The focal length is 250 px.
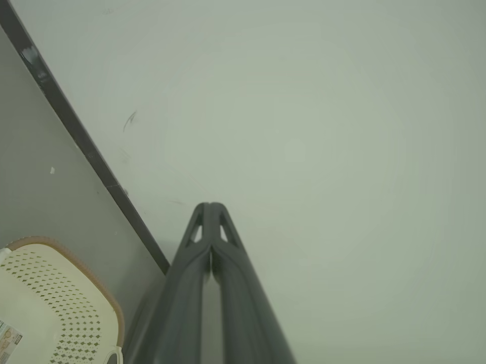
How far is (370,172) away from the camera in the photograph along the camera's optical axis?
22.73 inches

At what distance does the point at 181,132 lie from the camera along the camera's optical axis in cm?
54.6

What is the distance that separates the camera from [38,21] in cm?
41.1

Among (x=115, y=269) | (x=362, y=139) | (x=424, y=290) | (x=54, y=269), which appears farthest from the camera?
(x=424, y=290)

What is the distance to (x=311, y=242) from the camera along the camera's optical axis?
0.722 meters

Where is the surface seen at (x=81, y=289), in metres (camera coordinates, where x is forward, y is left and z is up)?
(0.387, 0.275, -0.184)

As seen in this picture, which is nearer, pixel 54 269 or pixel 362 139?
pixel 54 269

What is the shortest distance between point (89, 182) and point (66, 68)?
27.4cm

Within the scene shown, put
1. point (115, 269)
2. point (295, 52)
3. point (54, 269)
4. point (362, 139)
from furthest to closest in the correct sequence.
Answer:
1. point (115, 269)
2. point (362, 139)
3. point (295, 52)
4. point (54, 269)

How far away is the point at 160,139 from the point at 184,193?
0.165 metres

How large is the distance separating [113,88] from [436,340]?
4.444 feet

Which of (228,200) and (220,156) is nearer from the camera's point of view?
(220,156)

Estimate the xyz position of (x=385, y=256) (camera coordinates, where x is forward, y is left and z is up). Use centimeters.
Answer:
(72.6, -39.1, -20.7)

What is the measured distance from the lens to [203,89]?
1.603 feet

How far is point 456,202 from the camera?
60.4 centimetres

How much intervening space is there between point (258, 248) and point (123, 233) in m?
0.400

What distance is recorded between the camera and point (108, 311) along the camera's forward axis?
42.0 centimetres

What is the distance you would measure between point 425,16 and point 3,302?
82.8 centimetres

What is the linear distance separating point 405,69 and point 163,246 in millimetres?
753

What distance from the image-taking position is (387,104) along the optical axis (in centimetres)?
48.9

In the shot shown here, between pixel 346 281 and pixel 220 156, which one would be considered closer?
pixel 220 156

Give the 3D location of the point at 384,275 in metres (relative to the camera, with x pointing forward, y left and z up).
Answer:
(0.774, -0.414, -0.278)

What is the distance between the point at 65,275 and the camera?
36.4cm
